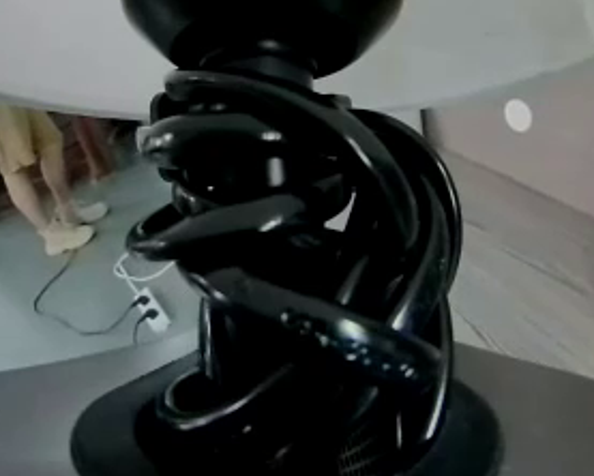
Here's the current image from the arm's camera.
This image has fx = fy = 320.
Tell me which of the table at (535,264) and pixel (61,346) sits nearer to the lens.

table at (535,264)

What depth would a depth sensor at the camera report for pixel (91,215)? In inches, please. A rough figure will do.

67

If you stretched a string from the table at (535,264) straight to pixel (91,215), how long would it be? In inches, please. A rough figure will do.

79

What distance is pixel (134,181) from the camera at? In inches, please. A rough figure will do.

80

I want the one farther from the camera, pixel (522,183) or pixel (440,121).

pixel (440,121)

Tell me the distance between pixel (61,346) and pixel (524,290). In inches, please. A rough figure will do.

52

